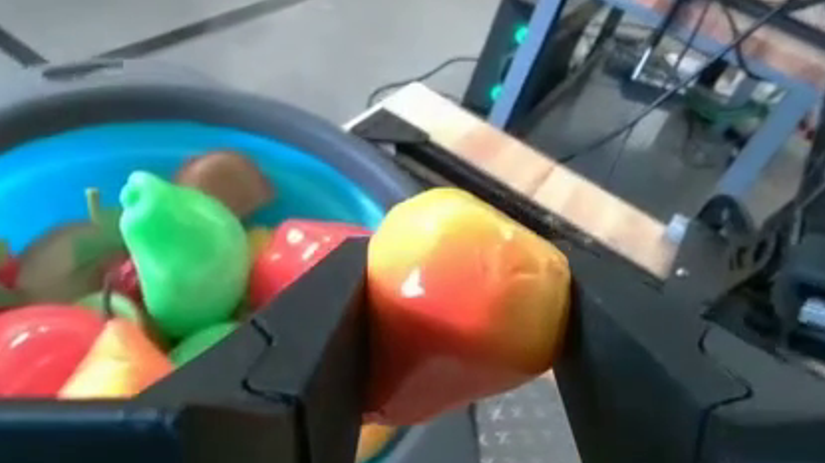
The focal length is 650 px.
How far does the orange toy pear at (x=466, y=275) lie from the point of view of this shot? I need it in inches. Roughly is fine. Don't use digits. three inches
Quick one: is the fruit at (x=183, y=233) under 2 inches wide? yes
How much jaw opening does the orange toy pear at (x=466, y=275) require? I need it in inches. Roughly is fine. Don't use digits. one inch
